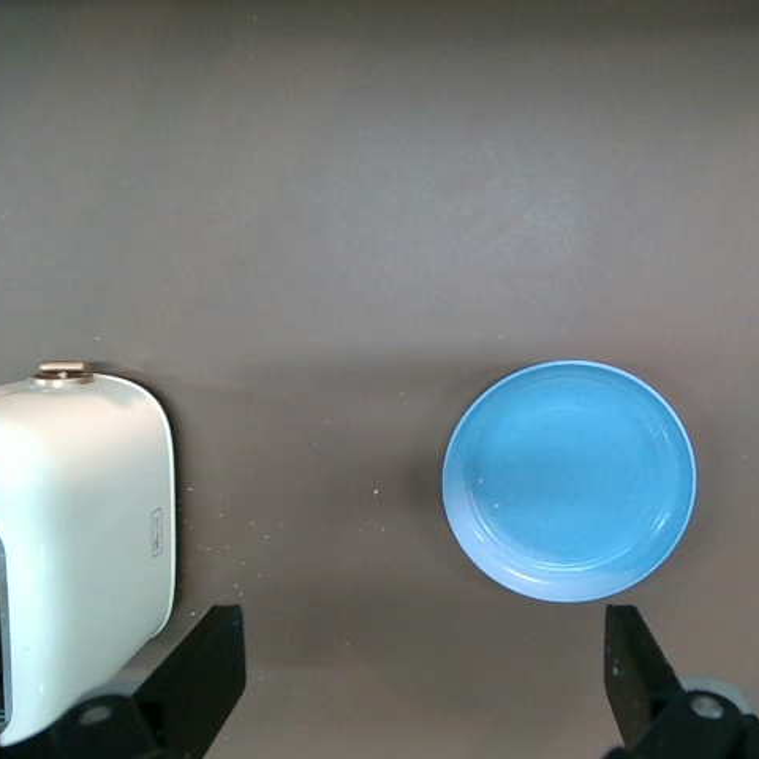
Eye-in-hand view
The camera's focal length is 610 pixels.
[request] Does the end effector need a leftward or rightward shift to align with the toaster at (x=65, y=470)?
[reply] Left.
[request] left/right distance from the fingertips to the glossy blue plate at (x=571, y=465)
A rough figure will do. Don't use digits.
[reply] Right by ten centimetres.
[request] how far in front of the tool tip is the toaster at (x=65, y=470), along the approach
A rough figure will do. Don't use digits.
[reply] Twenty-one centimetres.
